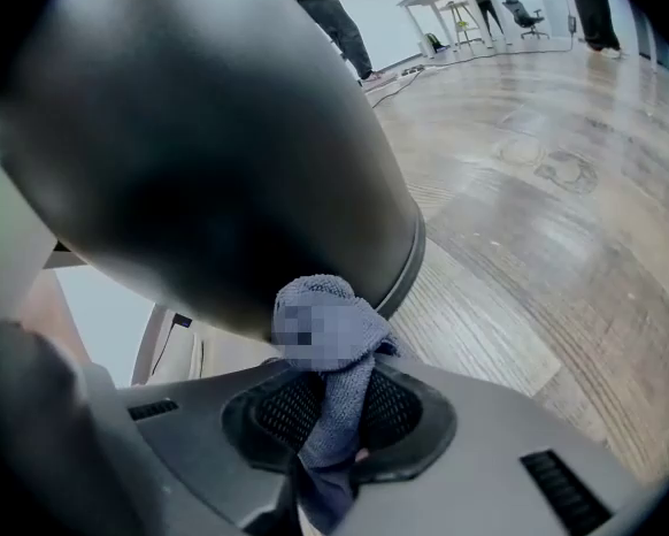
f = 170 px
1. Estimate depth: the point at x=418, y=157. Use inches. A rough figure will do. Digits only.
7
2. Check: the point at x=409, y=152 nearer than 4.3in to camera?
nope
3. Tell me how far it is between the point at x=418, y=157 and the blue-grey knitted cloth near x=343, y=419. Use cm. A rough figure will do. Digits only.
28
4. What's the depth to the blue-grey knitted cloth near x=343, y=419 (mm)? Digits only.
80
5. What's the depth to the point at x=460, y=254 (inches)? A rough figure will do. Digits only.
4
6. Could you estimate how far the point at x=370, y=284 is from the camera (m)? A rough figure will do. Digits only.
0.10
